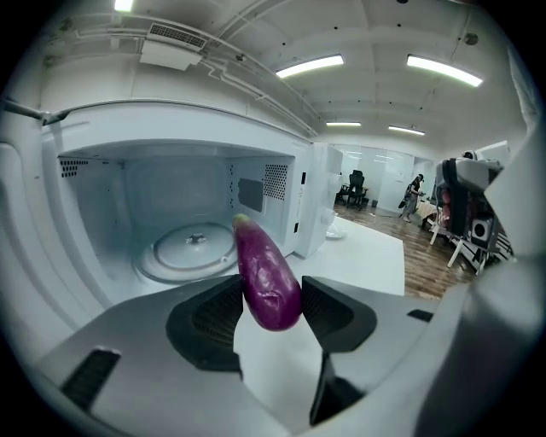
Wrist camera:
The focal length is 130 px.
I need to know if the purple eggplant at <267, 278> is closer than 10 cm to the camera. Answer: yep
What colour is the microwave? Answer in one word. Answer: White
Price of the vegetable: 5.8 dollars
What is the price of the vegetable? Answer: 5.8 dollars
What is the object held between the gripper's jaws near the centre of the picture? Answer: It is an eggplant.
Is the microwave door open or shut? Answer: It is open
